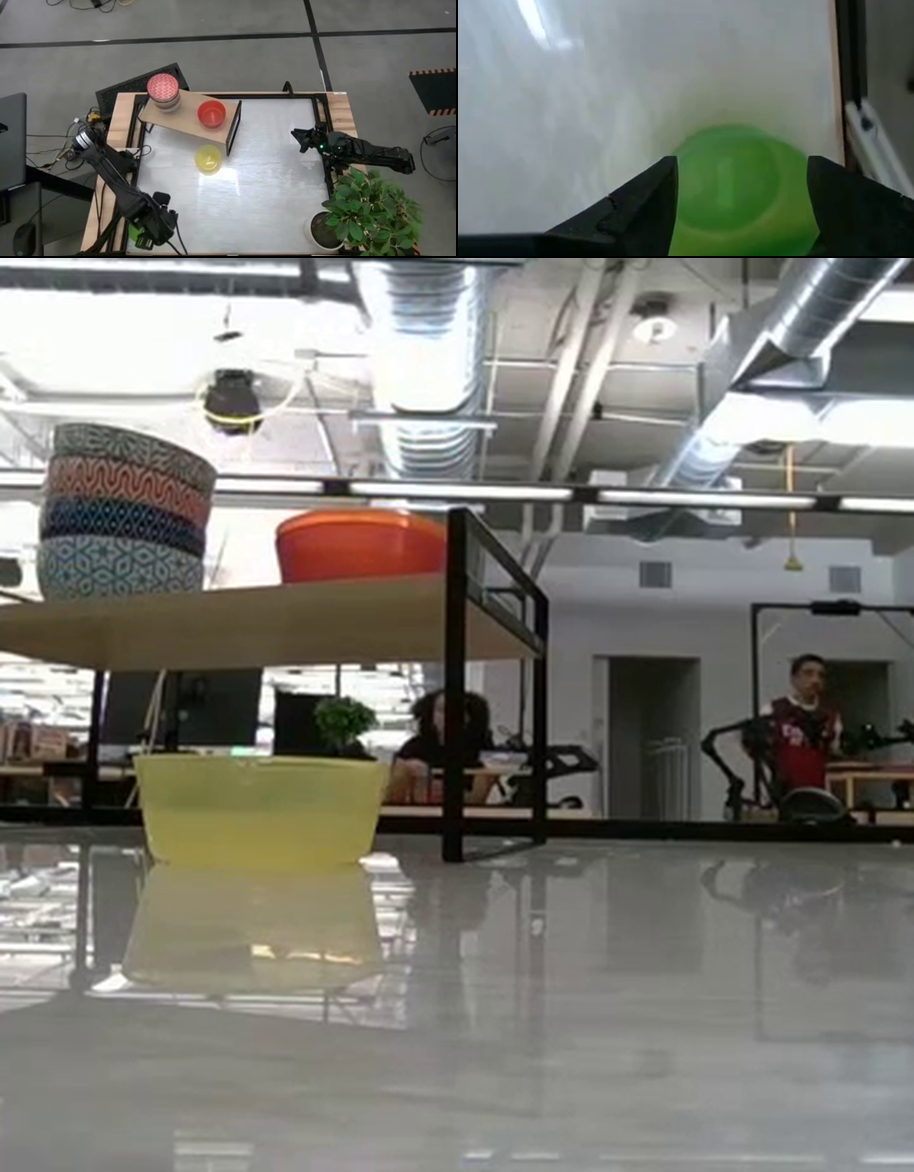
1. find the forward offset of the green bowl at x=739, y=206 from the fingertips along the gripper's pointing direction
6.5 inches
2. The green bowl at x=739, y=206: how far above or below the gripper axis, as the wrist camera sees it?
5.3 inches down
